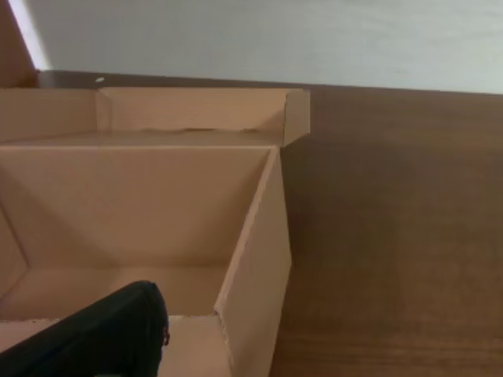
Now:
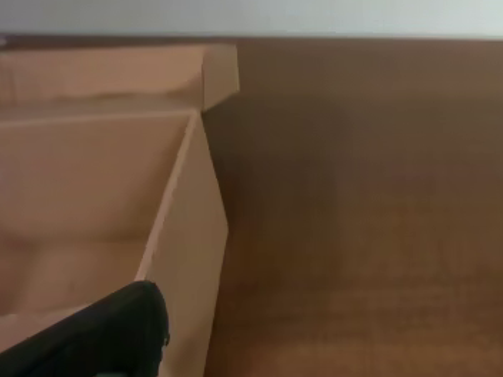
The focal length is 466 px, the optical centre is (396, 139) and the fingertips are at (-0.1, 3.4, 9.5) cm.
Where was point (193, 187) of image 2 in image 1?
[268, 219]
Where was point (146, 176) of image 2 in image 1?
[224, 205]
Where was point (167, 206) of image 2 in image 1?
[248, 234]
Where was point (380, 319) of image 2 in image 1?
[439, 367]
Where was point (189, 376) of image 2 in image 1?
out of view
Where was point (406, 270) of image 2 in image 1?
[466, 320]
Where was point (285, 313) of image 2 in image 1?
[344, 352]
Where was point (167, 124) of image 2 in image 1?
[249, 157]
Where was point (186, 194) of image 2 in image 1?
[264, 222]
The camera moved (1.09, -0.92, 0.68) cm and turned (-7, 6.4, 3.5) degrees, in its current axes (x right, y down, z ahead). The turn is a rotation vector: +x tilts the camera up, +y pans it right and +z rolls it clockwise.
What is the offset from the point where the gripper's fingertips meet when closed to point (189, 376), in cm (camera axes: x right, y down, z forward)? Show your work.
Match in image 1: out of view, so can't triangulate
Depth ≈ 22.2 cm
Right of the camera ≈ -10.0 cm
Down from the camera ≈ 11.4 cm
From the fingertips = (right, down, depth) - fingertips = (-10.0, 11.4, 22.2) - (-0.1, 3.4, 9.5) = (-9.9, 8.0, 12.7) cm
Between the fingers? no
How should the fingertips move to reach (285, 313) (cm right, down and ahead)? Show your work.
Match in image 1: (344, 352)
Lens distortion: small
With the camera's turn undone = (344, 352) rotated by (7, -6.4, -3.5) degrees = (305, 294)
Disparity in x = 305 - 285 = 20 px
Pixels from centre = 305 - 396 = -91 px
Depth = (focal length · move right - pixels from centre · move ahead) / disparity = (466 · 1.09 - (-91) · 0.68) / 20 = (507.94 - (-61.88)) / 20 = 569.82 / 20 = 28.5 cm
Right of the camera = (x - centre x) · depth / focal length = (285 - 396) · 28.5 / 466 = -6.8 cm
Down from the camera = (y - centre y) · depth / focal length = (313 - 139) · 28.5 / 466 = 10.6 cm
From the fingertips = (right, down, depth) - fingertips = (-6.8, 10.6, 28.5) - (-0.1, 3.4, 9.5) = (-6.7, 7.2, 19.0) cm
Between the fingers? no
